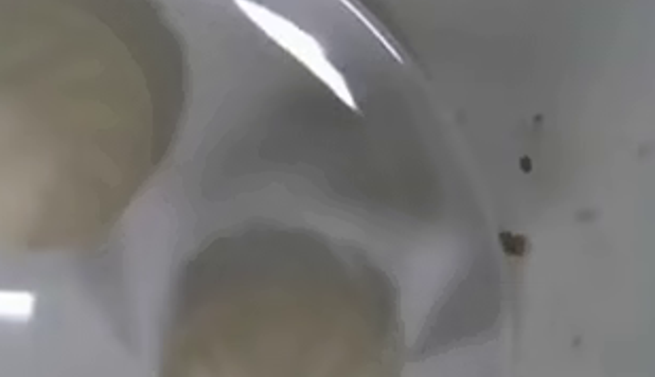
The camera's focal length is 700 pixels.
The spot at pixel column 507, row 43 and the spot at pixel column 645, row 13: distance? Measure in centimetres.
5 centimetres
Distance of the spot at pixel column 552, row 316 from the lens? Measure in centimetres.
27 centimetres
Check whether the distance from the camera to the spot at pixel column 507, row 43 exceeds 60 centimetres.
No
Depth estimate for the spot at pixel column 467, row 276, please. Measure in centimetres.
26 centimetres
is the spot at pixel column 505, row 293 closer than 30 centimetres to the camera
Yes
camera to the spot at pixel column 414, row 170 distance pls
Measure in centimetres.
25 centimetres
